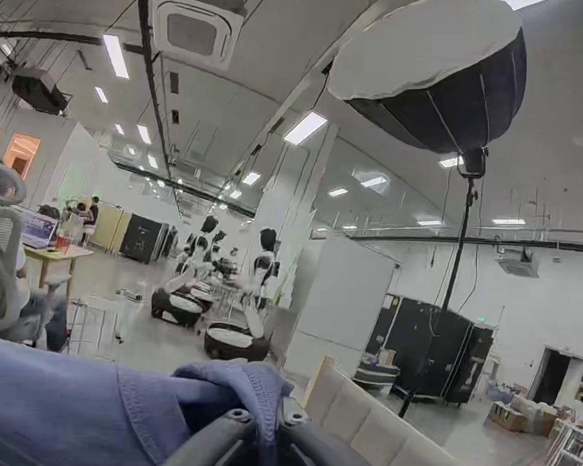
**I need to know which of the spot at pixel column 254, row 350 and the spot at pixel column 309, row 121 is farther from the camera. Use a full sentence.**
Of the spot at pixel column 254, row 350 and the spot at pixel column 309, row 121, the one farther from the camera is the spot at pixel column 309, row 121.

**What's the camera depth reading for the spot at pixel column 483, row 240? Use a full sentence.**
The spot at pixel column 483, row 240 is at a depth of 5.53 meters.

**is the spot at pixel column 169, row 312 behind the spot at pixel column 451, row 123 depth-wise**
yep

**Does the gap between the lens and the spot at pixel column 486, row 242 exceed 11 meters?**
nope

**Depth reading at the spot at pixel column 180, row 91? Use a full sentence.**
The spot at pixel column 180, row 91 is at a depth of 6.36 meters.

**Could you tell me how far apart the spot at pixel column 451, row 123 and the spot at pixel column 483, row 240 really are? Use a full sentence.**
The distance from the spot at pixel column 451, row 123 to the spot at pixel column 483, row 240 is 6.33 meters.

